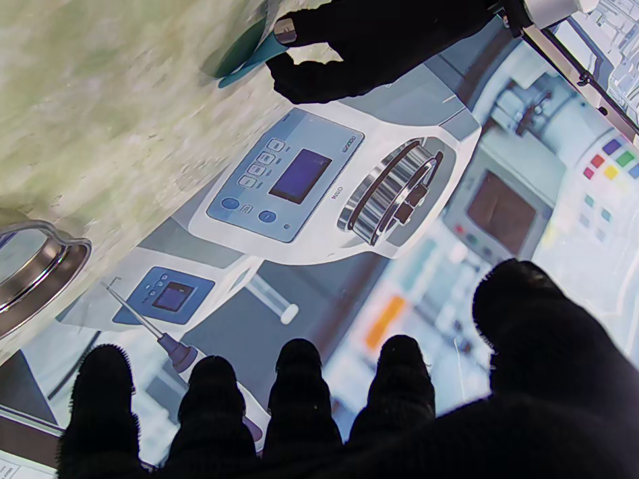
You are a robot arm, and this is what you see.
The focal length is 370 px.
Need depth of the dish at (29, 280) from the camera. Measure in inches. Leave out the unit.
11.1
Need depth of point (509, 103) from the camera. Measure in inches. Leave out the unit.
41.9
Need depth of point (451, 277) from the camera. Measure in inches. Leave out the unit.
30.8
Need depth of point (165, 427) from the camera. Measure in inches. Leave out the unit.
20.2
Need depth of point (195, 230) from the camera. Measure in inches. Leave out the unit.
24.0
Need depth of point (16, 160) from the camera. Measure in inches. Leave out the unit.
6.9
